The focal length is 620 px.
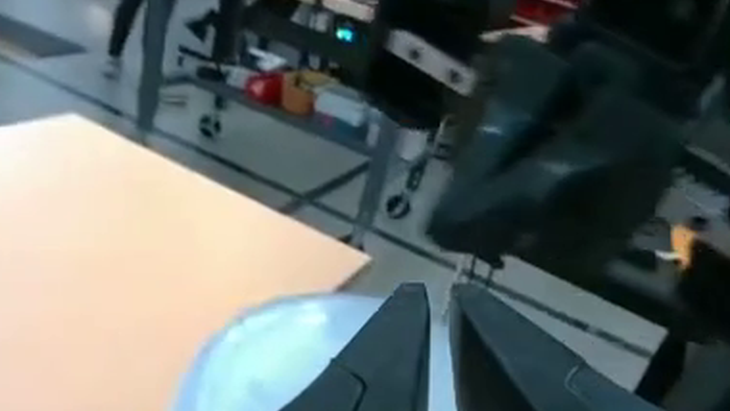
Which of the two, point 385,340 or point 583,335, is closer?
point 385,340

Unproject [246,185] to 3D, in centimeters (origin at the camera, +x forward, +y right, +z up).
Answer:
(268.8, -50.5, 8.7)

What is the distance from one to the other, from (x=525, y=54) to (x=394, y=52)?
0.218ft

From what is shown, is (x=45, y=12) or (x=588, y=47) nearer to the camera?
(x=588, y=47)

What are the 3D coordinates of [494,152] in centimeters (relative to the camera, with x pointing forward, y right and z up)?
(16.9, 3.5, 1.4)

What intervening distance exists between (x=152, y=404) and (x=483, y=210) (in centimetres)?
61.7

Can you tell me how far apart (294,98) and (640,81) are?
8.106ft

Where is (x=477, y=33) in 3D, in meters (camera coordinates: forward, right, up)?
(0.233, 0.042, 0.065)

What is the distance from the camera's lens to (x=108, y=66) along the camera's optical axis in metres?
3.41

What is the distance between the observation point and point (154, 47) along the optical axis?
261.9 centimetres

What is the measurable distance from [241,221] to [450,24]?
0.86m

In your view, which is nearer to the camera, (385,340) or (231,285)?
(385,340)

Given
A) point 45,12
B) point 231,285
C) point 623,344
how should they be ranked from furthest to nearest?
point 45,12, point 623,344, point 231,285

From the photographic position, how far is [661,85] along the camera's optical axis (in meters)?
0.19

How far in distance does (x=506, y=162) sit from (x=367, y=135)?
2341 mm

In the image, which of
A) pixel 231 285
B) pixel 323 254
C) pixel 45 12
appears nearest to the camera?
pixel 231 285

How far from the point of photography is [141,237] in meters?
0.95

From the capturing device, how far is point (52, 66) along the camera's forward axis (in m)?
3.23

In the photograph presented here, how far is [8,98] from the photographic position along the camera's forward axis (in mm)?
2762

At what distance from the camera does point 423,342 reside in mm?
80

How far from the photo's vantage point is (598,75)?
0.645 ft

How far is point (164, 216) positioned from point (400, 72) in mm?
837

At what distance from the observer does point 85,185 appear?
103.6cm
